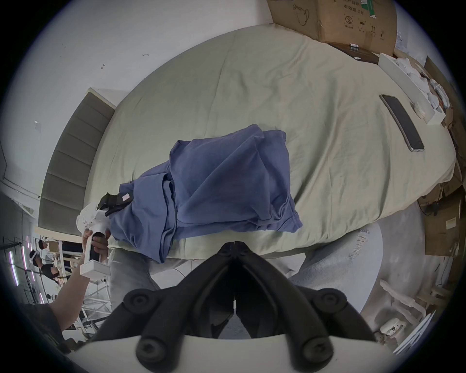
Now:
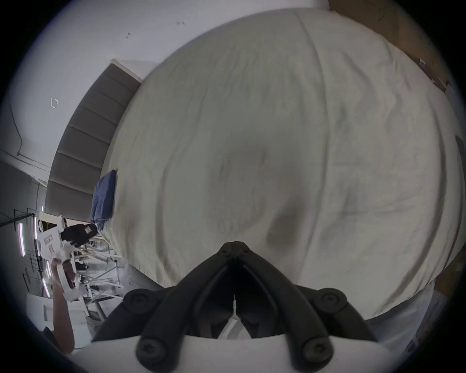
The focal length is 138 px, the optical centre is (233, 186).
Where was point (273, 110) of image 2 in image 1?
[183, 129]
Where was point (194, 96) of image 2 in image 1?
[149, 125]
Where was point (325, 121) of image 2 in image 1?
[206, 128]
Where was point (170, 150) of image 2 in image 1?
[135, 162]
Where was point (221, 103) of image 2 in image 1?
[161, 129]
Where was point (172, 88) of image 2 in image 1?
[137, 118]
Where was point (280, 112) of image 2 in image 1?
[185, 129]
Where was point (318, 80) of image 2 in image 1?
[211, 102]
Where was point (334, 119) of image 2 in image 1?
[211, 125]
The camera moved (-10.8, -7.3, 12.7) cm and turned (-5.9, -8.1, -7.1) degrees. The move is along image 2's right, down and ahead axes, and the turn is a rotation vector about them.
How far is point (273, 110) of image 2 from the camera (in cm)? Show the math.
In image 1: (183, 129)
Lens distortion: too large to triangulate
Depth ≈ 15.6 cm
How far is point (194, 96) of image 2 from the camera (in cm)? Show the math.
In image 1: (149, 125)
Lens distortion: too large to triangulate
Depth ≈ 24.3 cm
